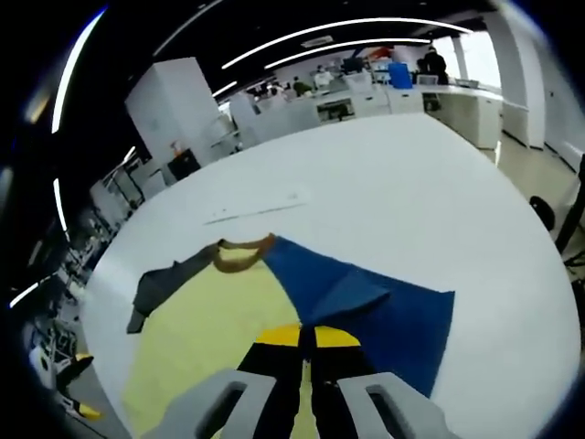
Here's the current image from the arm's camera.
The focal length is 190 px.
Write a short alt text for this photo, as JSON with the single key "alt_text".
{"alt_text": "A robot gripper reaches over a multicoloured shirt spread on a white table in an open office."}
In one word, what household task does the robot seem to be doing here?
Folding
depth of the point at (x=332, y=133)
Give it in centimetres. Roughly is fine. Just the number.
67
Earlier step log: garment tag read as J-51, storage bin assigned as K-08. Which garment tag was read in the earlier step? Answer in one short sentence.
The garment tag was read as J-51.
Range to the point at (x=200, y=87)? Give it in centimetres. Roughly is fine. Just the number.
210
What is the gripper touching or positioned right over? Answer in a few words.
The yellow and blue shirt
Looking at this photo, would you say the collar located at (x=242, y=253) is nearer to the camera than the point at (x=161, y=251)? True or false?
true
